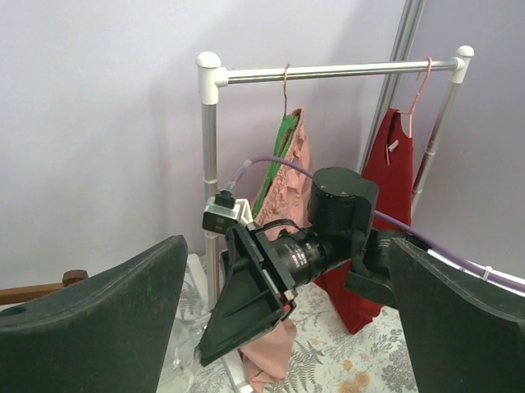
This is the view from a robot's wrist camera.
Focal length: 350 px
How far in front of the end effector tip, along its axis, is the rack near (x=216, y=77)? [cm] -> 32.7 cm.
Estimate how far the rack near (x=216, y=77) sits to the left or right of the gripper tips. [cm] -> Left: 9.8 cm.
